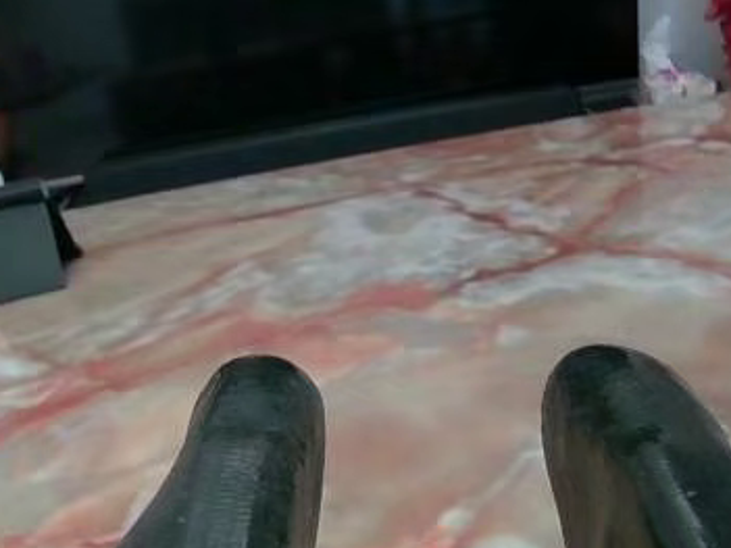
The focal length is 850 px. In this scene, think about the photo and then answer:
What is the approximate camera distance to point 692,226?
529mm

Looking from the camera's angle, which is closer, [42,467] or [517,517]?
[517,517]

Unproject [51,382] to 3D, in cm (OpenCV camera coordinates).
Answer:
(-17.9, 6.2, 48.4)

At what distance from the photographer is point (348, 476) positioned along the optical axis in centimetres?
34.4

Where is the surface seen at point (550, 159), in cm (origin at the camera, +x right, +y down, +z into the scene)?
(15.4, -9.4, 71.9)

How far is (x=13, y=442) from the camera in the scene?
1.389 feet

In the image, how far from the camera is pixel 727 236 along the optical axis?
0.51 meters

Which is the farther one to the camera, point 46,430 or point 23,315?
point 23,315

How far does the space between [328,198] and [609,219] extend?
0.827 feet

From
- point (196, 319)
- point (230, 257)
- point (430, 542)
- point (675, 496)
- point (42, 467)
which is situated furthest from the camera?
point (230, 257)

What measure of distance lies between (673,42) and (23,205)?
3.908 ft

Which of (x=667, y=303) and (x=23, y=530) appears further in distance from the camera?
(x=667, y=303)

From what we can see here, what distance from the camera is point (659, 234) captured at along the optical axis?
52.7 centimetres

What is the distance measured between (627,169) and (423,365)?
1.039 feet

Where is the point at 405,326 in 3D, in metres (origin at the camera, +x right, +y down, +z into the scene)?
(0.022, 0.029, 0.467)

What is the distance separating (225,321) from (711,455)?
454mm

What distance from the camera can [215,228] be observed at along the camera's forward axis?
2.322 feet

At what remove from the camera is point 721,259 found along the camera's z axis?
47.5 cm

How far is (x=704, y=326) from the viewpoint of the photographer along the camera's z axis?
0.41 metres

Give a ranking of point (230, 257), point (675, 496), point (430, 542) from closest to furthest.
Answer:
point (675, 496), point (430, 542), point (230, 257)

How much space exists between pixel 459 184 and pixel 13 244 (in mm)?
343

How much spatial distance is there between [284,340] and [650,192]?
0.948ft

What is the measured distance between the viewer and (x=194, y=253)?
656mm
